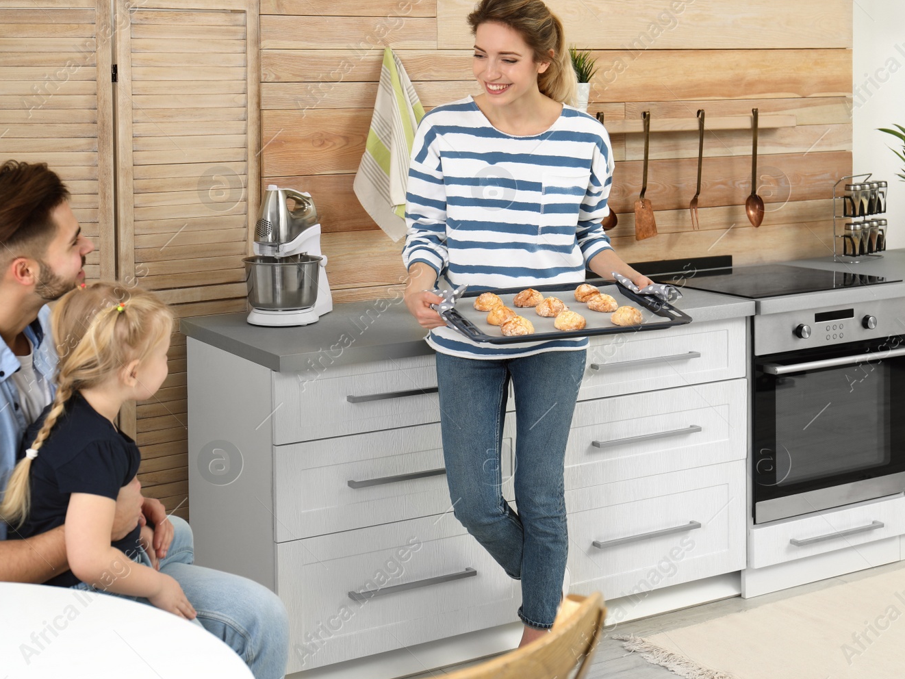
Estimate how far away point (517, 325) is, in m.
1.95
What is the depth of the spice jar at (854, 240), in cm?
326.6
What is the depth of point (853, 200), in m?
3.30
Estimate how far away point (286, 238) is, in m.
2.40
